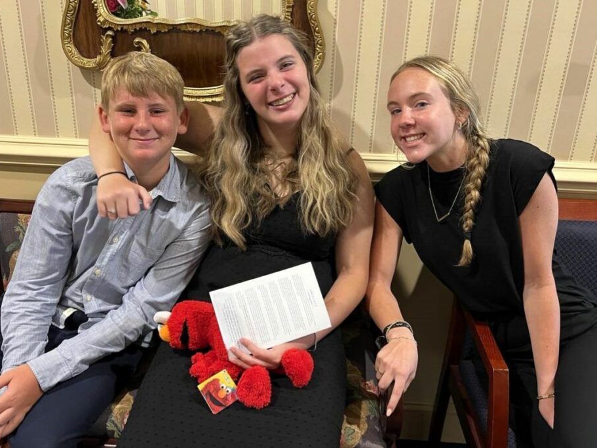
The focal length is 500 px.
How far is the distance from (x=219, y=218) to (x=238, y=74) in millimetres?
435

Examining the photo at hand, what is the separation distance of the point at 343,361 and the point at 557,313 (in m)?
0.61

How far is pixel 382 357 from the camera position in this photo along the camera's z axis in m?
1.31

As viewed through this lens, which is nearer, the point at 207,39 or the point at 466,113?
the point at 466,113

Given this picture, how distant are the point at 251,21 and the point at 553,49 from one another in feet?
3.24

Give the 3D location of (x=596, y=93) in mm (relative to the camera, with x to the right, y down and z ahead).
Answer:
(1002, -438, 1694)

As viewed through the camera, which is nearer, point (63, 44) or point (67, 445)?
point (67, 445)

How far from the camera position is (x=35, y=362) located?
52.7 inches

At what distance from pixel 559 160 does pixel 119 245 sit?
4.99 feet

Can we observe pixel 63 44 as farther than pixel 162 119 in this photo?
Yes

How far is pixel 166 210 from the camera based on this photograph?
149 centimetres

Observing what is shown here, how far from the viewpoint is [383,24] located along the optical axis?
1.66 metres

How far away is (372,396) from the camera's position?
1471mm

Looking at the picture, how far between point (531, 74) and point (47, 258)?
64.1 inches

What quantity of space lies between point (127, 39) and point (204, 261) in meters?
0.79

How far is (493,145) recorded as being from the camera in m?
1.41

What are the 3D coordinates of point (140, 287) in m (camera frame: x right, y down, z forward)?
(-0.47, 0.19, 1.50)

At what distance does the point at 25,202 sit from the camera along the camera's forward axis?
5.94ft

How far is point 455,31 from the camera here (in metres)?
1.65

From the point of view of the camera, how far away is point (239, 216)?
4.91 feet

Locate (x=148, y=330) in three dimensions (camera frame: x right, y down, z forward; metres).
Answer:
(-0.46, 0.32, 1.53)
